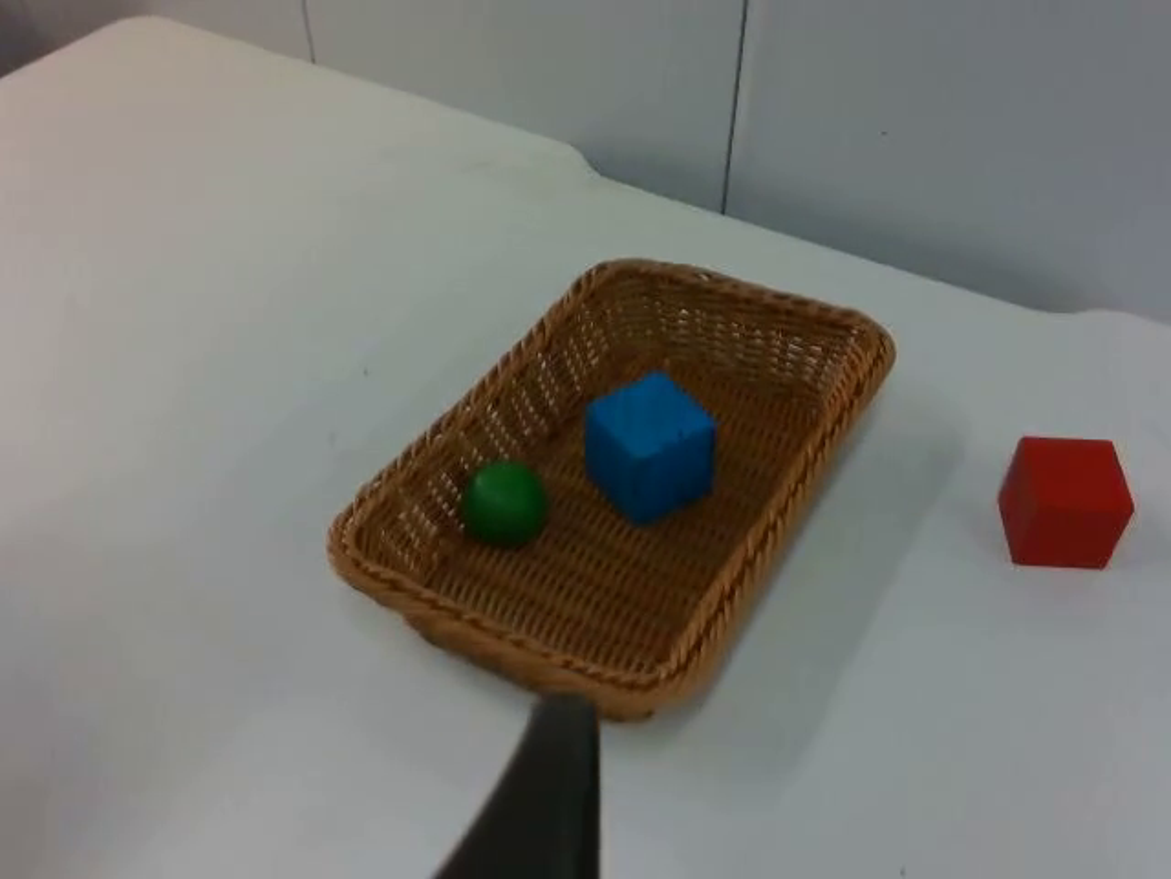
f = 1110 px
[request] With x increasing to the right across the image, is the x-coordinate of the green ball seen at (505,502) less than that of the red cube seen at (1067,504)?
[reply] yes
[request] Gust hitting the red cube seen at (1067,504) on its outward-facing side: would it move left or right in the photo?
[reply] left
